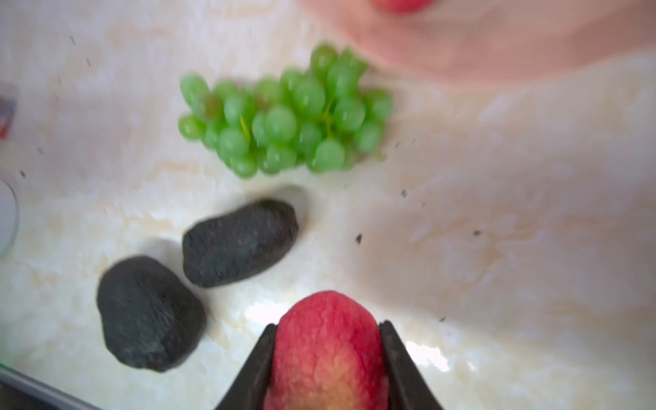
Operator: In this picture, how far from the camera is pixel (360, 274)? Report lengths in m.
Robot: Estimated at 0.17 m.
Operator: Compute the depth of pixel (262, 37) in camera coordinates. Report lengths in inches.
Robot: It's roughly 8 in from the lens.
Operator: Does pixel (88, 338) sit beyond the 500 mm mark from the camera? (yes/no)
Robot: No.
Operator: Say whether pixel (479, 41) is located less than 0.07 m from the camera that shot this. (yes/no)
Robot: No.
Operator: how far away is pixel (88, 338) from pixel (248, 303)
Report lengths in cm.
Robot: I get 17 cm.
